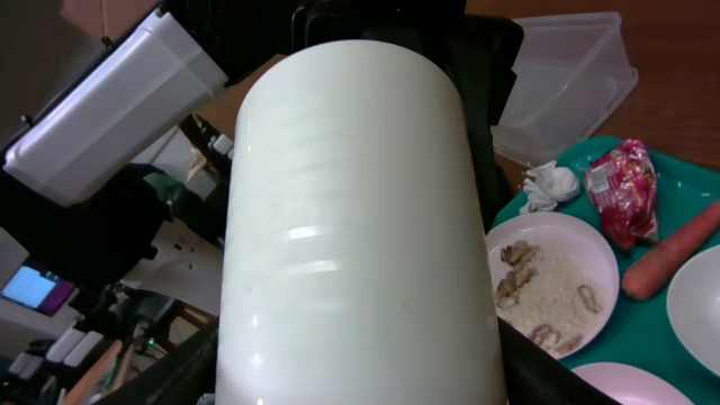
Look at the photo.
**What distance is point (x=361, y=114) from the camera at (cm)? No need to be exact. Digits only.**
7

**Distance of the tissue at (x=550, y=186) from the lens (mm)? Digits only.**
458

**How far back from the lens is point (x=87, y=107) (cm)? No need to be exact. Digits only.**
23

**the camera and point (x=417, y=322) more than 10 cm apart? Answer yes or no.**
no

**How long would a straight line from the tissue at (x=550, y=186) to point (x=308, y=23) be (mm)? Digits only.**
422

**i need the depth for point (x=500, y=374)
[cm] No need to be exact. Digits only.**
7

